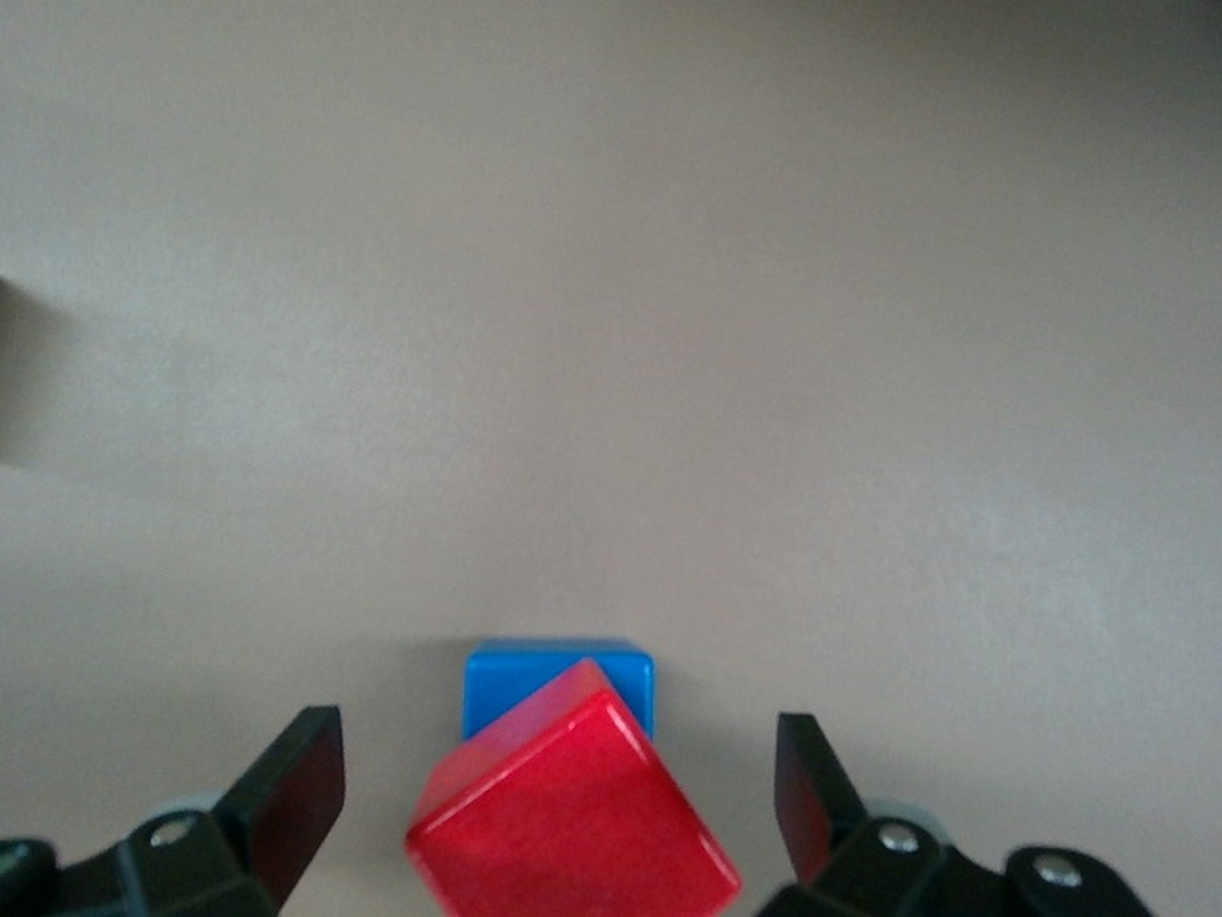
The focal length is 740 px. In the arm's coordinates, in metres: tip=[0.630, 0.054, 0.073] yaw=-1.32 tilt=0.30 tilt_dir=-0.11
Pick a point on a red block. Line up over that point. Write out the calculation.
Red block: at (573, 818)
Spot straight below the gripper: (567, 730)
Error right in the image: about 0.000 m
Error up in the image: about -0.013 m
Image right, in the arm's axes = (cos(yaw), sin(yaw)) = (cos(-1.32), sin(-1.32)) = (0.248, -0.969)
Image up, in the arm's axes = (-sin(yaw), cos(yaw)) = (0.969, 0.248)
Move = error right * image right + error up * image up = 0.000 * (0.248, -0.969) + (-0.013) * (0.969, 0.248) = (-0.013, -0.003) m
New position = tip + move = (0.630, 0.054) + (-0.013, -0.003) = (0.617, 0.051) m
Distance to move = sqrt((-0.013)^2 + (-0.003)^2) = 0.013 m
Already lined up (within 0.02 m)? 0.013 < 0.02, so yes
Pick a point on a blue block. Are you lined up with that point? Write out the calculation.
Blue block: at (505, 684)
Spot straight below the gripper: (567, 730)
Error right in the image: about -0.015 m
Error up in the image: about 0.007 m
Image right, in the arm's axes = (cos(yaw), sin(yaw)) = (cos(-1.32), sin(-1.32)) = (0.248, -0.969)
Image up, in the arm's axes = (-sin(yaw), cos(yaw)) = (0.969, 0.248)
Move = error right * image right + error up * image up = -0.015 * (0.248, -0.969) + 0.007 * (0.969, 0.248) = (0.003, 0.016) m
New position = tip + move = (0.630, 0.054) + (0.003, 0.016) = (0.633, 0.070) m
Distance to move = sqrt(0.003^2 + 0.016^2) = 0.016 m
Lined up (within 0.02 m)? 0.016 < 0.02, so yes
